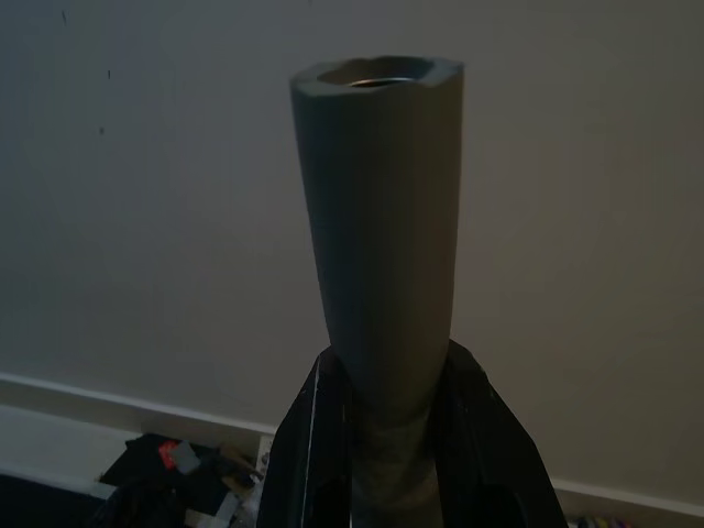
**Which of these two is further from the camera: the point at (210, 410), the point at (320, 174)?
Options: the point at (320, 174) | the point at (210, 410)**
the point at (210, 410)

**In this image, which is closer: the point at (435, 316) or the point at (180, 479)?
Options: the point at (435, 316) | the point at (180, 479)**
the point at (435, 316)

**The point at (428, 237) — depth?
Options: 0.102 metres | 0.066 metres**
0.066 metres

